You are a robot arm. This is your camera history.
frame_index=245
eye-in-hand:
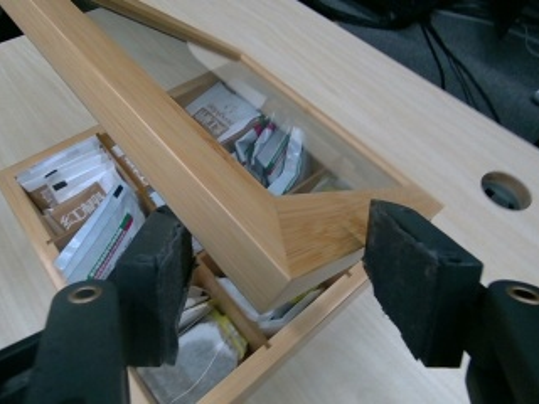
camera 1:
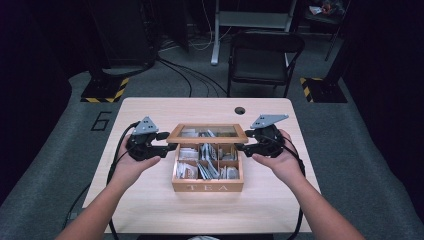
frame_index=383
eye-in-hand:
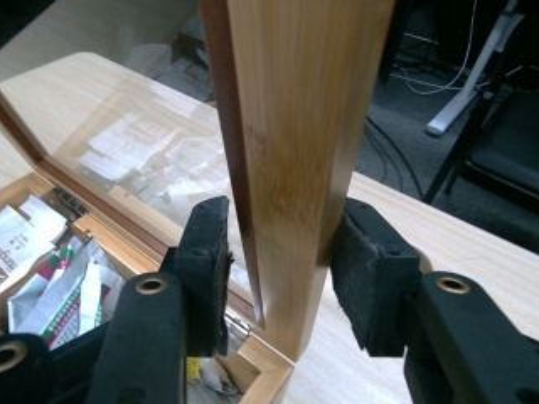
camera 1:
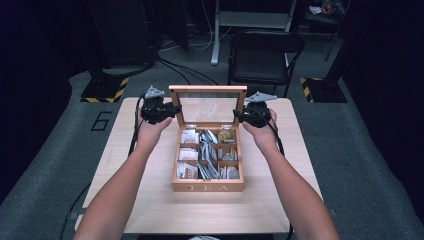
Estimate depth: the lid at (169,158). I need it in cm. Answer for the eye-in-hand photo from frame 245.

Around 8.8 centimetres.

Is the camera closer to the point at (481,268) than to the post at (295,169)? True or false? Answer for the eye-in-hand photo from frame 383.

False.

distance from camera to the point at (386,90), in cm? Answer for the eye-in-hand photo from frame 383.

Roughly 181.5 centimetres from the viewpoint.

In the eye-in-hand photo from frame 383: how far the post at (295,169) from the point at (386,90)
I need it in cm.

My estimate is 190.8 centimetres.

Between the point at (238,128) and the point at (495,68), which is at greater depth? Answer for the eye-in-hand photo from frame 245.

The point at (495,68) lies farther out.

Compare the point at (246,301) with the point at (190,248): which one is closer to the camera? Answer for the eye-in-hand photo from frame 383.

It looks like the point at (190,248) is nearer.

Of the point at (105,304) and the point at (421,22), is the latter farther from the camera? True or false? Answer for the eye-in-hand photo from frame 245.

True.

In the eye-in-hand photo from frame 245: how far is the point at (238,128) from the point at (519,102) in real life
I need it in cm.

About 159.1 centimetres apart.

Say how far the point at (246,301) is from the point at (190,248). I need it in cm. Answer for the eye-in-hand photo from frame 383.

The distance is about 13.0 centimetres.

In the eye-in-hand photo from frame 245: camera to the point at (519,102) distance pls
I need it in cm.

That's 149.2 centimetres.

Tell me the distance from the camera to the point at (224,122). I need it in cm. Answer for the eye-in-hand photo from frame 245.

I'd estimate 31.0 centimetres.

